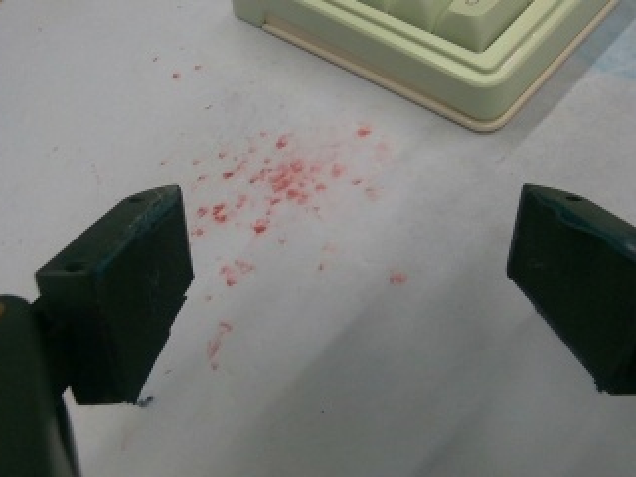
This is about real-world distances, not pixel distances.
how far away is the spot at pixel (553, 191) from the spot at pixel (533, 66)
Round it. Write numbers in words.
Two inches.
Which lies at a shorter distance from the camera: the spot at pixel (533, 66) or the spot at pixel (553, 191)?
The spot at pixel (553, 191).
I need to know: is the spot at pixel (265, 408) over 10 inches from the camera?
No.
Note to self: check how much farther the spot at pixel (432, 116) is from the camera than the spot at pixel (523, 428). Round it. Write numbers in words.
Two inches.
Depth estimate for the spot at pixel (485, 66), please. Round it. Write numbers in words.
Five inches.
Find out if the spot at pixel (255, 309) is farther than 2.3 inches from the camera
Yes.
